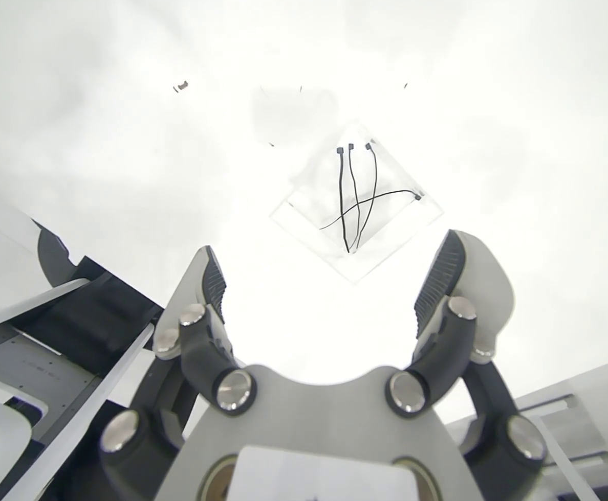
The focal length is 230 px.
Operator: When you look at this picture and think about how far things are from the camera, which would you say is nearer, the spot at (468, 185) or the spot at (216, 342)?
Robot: spot at (216, 342)
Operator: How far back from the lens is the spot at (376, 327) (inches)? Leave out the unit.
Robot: 10.8
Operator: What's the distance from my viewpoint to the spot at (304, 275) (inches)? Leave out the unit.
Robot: 9.8
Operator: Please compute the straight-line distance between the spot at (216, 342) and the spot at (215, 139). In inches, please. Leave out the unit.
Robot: 6.7
